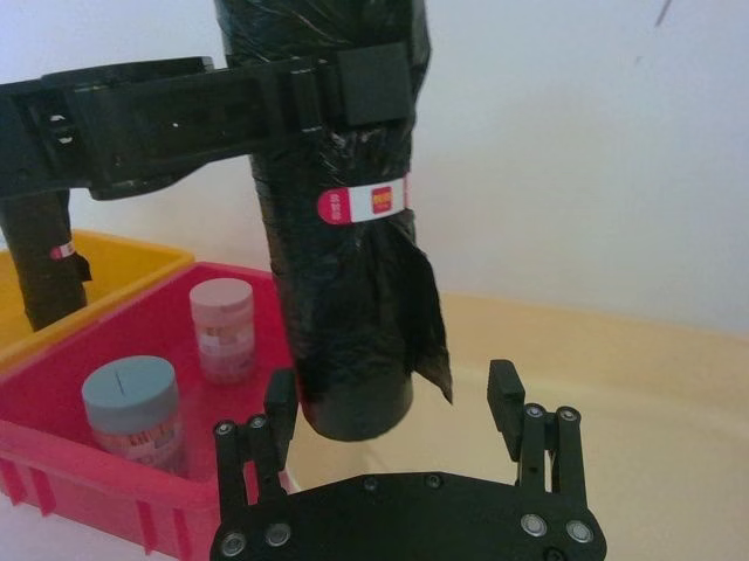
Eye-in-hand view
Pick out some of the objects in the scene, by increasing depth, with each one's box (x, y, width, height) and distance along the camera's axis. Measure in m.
- red plastic bin: [0, 263, 291, 298]; 0.233 m
- jar with pink lid: [190, 278, 65, 107]; 0.360 m
- yellow plastic bin: [0, 230, 194, 146]; 0.502 m

